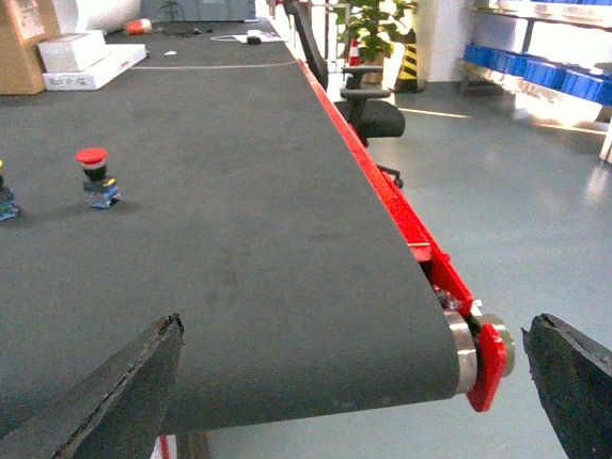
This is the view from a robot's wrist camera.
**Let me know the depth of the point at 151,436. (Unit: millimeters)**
approximately 87 millimeters

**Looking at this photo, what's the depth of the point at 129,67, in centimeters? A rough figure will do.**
approximately 148 centimeters

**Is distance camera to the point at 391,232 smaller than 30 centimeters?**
no

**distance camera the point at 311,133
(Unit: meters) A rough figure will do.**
approximately 0.91 meters

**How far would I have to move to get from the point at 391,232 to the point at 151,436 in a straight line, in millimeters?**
approximately 491 millimeters

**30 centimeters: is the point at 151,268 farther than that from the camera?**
yes

